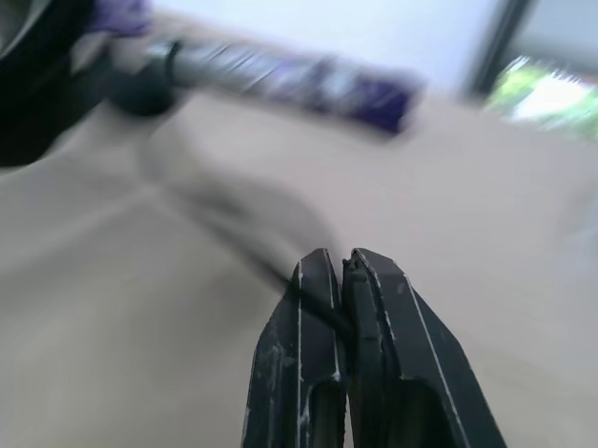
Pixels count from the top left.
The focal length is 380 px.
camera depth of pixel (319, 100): 31.1 centimetres
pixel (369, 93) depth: 30.8 centimetres
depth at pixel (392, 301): 7.0 centimetres
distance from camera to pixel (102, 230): 18.1 centimetres
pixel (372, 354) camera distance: 6.4 centimetres
